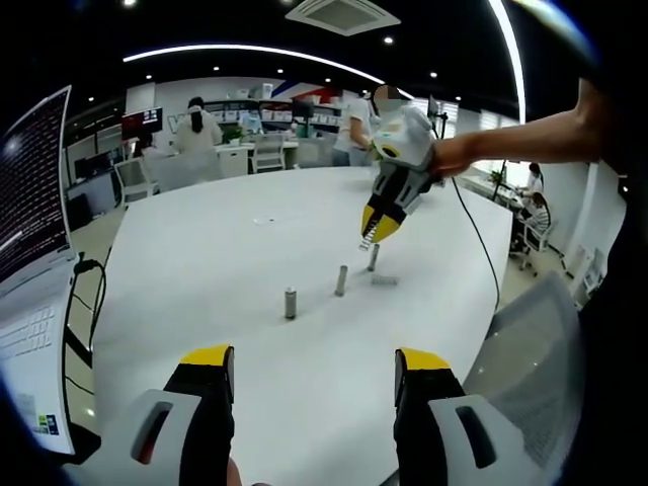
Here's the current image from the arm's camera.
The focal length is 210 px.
please estimate depth for point 419,88 about 421.0 centimetres
Which lies at a shorter distance from the camera: point 351,343 or point 444,93? point 351,343
Between point 261,339 and point 385,339, how far is it? about 17.9 centimetres
Out of point 464,354 and point 213,369, which is closer in? point 213,369
How far back from the lens is point 261,339? about 27.5 centimetres
